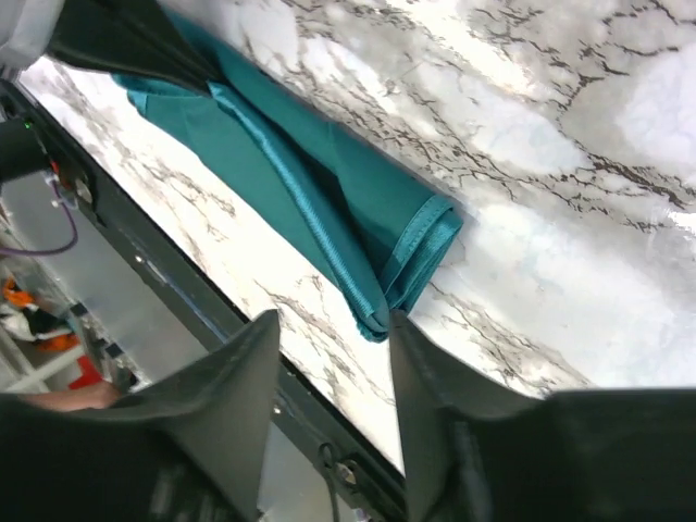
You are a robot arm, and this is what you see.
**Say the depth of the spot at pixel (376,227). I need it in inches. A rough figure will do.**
8 inches

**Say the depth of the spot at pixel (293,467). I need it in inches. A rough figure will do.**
21 inches

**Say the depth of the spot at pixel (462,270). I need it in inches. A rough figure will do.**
8 inches

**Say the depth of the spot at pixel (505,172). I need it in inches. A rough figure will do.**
7 inches

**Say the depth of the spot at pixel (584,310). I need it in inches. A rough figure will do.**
7 inches

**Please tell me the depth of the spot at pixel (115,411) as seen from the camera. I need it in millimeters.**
64 millimeters

